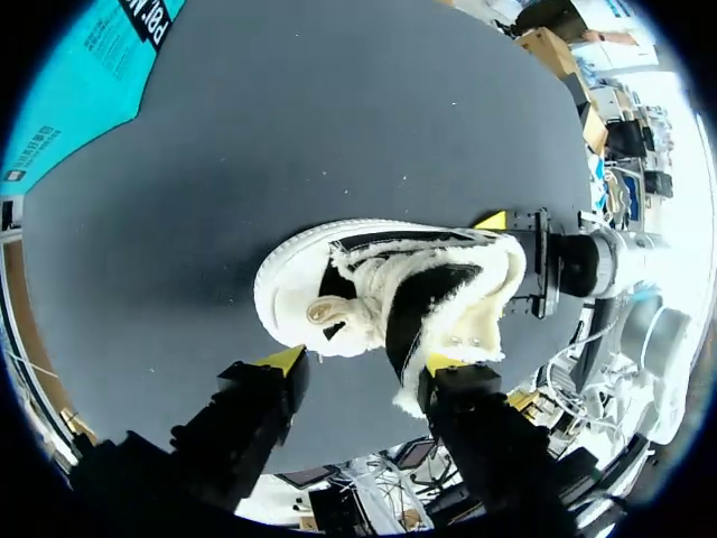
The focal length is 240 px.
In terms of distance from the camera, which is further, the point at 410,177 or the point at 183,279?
the point at 410,177

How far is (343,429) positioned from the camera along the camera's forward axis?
0.240 metres

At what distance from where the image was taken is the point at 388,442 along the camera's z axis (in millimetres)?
268

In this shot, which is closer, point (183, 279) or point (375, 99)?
point (183, 279)

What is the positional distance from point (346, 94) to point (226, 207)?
0.147m

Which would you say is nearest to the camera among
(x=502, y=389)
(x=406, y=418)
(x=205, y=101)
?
(x=205, y=101)

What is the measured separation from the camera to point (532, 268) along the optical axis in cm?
24.1

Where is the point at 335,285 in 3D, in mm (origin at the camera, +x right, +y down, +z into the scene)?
(-18, 16, 169)

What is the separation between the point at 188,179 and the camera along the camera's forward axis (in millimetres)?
153

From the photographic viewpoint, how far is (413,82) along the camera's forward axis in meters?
0.192

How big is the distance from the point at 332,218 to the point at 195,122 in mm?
159

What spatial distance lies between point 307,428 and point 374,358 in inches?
4.93

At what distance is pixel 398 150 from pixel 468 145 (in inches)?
3.67

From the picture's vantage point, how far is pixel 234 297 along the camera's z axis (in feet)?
0.600

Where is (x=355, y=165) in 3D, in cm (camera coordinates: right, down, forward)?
(-0.4, -8.5, 19.3)

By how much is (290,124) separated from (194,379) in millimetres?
265

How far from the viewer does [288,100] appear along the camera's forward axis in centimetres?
16.5

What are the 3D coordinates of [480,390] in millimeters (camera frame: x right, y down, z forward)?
(39, 42, 63)

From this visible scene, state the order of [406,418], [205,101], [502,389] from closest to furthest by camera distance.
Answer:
[205,101] < [406,418] < [502,389]

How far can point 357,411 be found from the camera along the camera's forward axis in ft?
0.790

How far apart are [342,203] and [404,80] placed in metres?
0.152

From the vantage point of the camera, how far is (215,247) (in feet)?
0.562

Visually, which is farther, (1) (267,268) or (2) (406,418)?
(2) (406,418)
